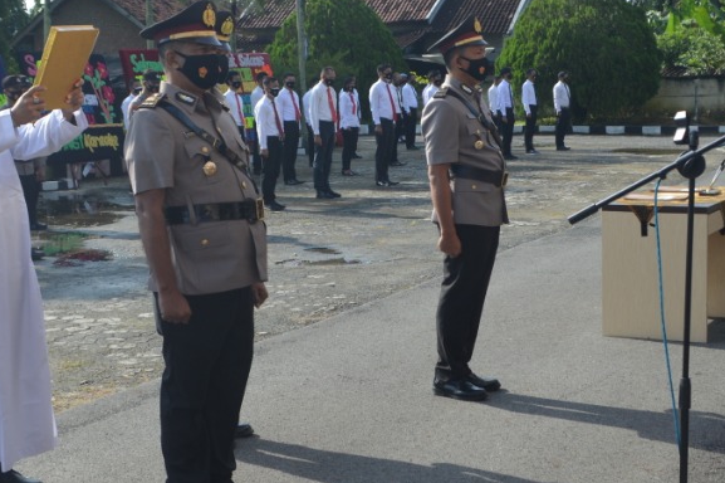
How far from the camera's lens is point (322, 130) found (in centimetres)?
1777

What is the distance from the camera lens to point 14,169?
17.0 feet

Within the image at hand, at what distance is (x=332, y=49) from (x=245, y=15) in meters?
8.57

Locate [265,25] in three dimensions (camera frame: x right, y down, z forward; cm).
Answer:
(-370, -826, 4345)

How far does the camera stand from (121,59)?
805 inches

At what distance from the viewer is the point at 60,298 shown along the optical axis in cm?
985

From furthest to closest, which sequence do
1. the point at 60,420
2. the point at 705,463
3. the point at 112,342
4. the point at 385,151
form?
the point at 385,151 → the point at 112,342 → the point at 60,420 → the point at 705,463

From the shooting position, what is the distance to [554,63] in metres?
31.5

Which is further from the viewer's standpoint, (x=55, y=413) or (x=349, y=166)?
(x=349, y=166)

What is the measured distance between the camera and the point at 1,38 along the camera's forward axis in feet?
105

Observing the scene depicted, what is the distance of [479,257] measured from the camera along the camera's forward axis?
632 centimetres

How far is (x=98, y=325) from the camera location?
28.6 feet

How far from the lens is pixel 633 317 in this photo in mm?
7577

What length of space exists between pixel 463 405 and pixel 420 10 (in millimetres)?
35580

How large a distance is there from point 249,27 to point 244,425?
127 feet

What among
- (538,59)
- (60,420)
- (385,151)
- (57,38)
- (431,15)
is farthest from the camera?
(431,15)

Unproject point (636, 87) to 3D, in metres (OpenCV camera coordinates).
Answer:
(7.67, -4.32, 31.79)

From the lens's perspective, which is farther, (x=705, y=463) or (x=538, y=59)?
(x=538, y=59)

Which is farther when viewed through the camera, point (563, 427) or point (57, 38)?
point (563, 427)

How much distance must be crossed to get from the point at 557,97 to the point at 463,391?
20.5 metres

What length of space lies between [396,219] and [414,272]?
13.9 feet

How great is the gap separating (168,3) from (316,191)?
23.7 metres

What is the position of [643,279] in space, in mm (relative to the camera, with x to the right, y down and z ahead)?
(1839, 248, 7462)
